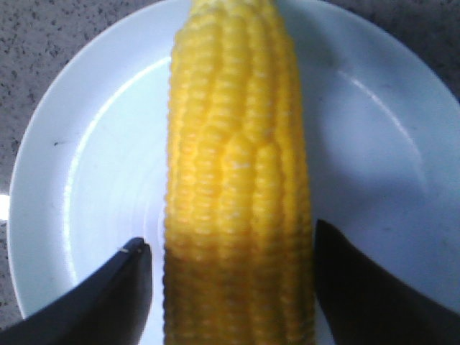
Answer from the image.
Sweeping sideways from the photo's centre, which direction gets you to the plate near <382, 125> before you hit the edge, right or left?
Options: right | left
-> right
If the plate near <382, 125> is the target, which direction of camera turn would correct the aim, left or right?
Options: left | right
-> right
